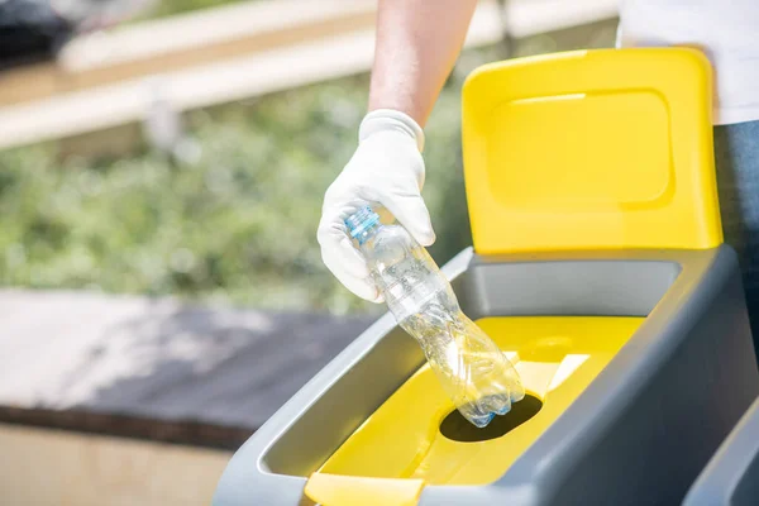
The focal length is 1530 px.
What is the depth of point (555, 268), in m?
1.481
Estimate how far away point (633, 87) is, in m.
1.430
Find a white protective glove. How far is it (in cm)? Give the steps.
Position in the image: (381, 185)
Edge pixels: (345, 286), (404, 114)
Apparent size = √((404 - 345)² + (286 - 114)²) = 182 px
True size ≈ 16.6 cm
Depth = focal length · true size / apparent size = 1530 · 16.6 / 182 = 139.5 cm
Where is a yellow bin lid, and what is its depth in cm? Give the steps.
Position in the image: (592, 152)
Edge pixels: (463, 154), (711, 147)
Apparent size = √((711 - 463)² + (154 - 147)²) = 248 px
True size ≈ 23.8 cm
Depth = focal length · true size / apparent size = 1530 · 23.8 / 248 = 146.8 cm
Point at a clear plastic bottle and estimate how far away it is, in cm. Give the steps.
Position in the image: (437, 320)
Edge pixels: (358, 211), (502, 414)
Apparent size = √((502 - 358)² + (414 - 211)²) = 249 px
True size ≈ 23.2 cm
Depth = focal length · true size / apparent size = 1530 · 23.2 / 249 = 142.6 cm
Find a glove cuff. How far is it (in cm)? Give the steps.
Position in the image: (390, 124)
Edge pixels: (361, 122), (423, 130)
Apparent size = √((423 - 361)² + (130 - 122)²) = 63 px
True size ≈ 6.0 cm
Depth = focal length · true size / apparent size = 1530 · 6.0 / 63 = 145.7 cm
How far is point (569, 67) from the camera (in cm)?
146.0
